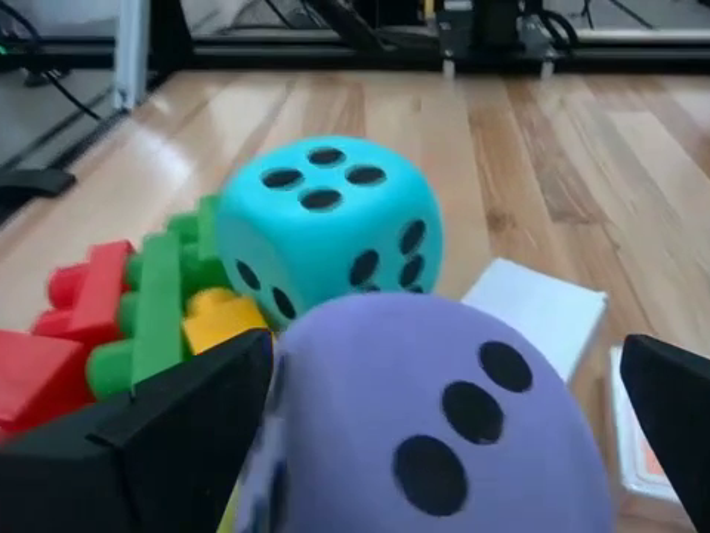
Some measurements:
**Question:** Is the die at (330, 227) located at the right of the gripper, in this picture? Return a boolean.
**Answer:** False

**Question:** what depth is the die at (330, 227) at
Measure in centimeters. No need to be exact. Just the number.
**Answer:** 18

